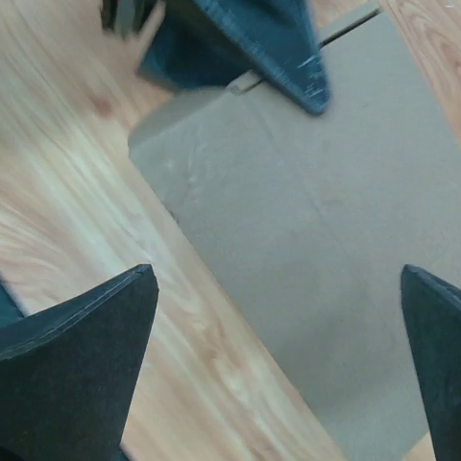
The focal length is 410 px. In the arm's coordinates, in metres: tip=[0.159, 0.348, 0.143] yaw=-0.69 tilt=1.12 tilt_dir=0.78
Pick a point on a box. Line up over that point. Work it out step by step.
Box: at (310, 201)
Going straight down, the gripper lands at: (254, 282)
Gap right in the picture ≈ 0.023 m
Gap up in the picture ≈ 0.033 m
Picture right, in the arm's axes = (cos(yaw), sin(yaw)) = (cos(-0.69), sin(-0.69)) = (0.771, -0.637)
Picture up, in the arm's axes = (-sin(yaw), cos(yaw)) = (0.637, 0.771)
Move = gap right · picture right + gap up · picture up = 0.023 · (0.771, -0.637) + 0.033 · (0.637, 0.771) = (0.039, 0.011) m
Target = tip + move = (0.159, 0.348) + (0.039, 0.011) = (0.198, 0.359) m
Distance to move = √(0.039² + 0.011²) = 0.041 m
Lined up already (within 0.02 m)? 0.041 ≥ 0.02, so no
